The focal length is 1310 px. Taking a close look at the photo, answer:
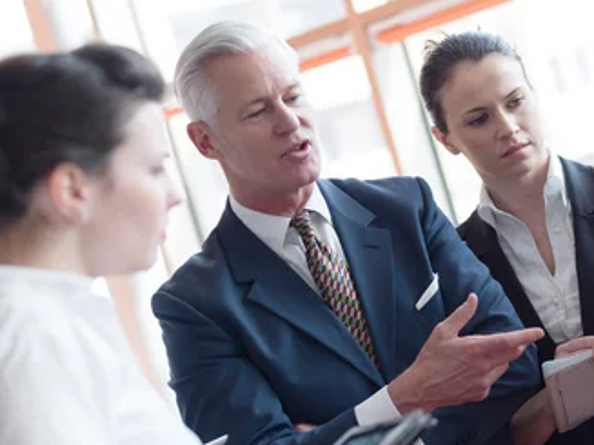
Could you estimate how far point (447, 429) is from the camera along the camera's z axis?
7.59ft

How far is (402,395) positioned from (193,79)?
0.79 m

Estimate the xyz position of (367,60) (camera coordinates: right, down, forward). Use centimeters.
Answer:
(24, -54, 438)

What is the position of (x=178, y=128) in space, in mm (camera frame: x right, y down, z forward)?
(-462, -371, 5148)

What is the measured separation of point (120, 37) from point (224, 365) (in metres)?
3.02

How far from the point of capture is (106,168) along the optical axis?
5.27 ft

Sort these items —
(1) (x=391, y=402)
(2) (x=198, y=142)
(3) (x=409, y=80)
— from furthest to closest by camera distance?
(3) (x=409, y=80) → (2) (x=198, y=142) → (1) (x=391, y=402)

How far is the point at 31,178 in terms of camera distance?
5.18 feet

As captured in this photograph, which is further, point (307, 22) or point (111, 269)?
point (307, 22)

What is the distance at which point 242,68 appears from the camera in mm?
2510

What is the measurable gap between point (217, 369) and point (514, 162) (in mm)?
772

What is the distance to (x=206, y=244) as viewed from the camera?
2.59 m

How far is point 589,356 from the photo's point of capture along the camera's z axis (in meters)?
2.32

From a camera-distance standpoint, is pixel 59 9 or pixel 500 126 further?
pixel 59 9

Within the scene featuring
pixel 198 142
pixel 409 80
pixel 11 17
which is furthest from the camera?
pixel 11 17

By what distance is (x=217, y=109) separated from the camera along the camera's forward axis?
253cm

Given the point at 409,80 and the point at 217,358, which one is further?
the point at 409,80

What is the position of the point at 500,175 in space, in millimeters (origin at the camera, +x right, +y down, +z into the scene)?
(426, -99, 2718)

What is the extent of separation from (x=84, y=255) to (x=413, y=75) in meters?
2.95

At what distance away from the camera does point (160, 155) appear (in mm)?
1669

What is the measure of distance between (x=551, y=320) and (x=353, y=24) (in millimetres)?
1989

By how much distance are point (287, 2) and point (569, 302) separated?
2.43 m

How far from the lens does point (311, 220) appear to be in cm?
253
